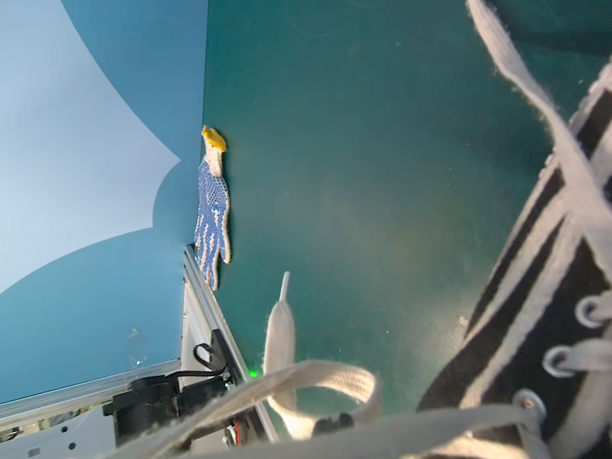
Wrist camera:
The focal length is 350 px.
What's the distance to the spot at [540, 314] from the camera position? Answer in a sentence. I'd estimate 9.4cm.
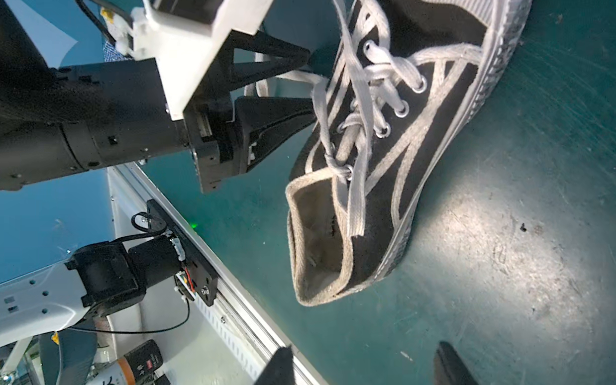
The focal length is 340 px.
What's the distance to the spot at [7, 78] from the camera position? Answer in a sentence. I'd estimate 15.4cm.
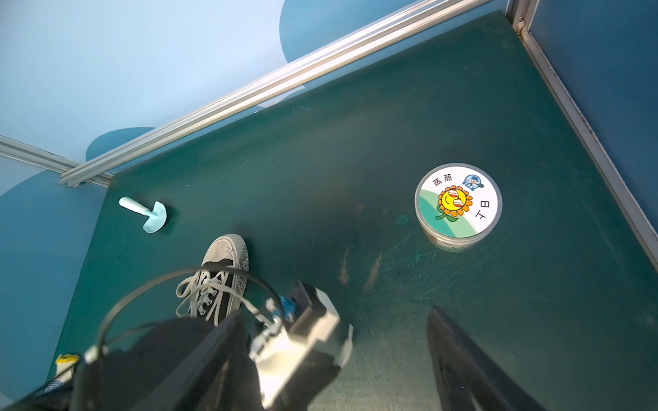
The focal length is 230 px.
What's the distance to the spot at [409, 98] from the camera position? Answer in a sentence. I'd estimate 41.7cm.
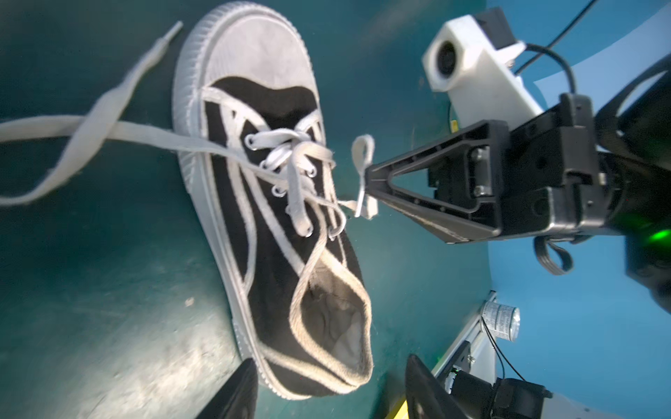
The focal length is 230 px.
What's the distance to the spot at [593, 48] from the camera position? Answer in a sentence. I'd estimate 41.5cm.
